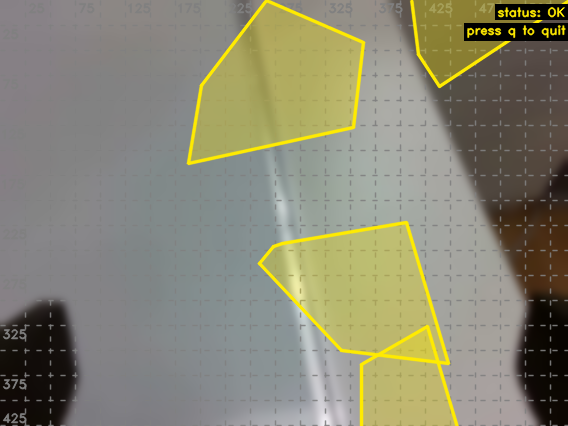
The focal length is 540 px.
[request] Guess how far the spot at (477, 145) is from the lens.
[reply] 106.7 cm
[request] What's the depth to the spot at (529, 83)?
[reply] 92.6 cm
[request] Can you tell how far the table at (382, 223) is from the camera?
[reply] 42.0 cm
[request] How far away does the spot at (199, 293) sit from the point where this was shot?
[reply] 37.7 cm
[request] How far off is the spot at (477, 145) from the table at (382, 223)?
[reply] 72.7 cm
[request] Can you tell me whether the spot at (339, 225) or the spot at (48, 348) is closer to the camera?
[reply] the spot at (48, 348)
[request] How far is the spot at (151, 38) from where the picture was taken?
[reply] 56.2 cm
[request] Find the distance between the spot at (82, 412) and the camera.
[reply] 32.4 cm
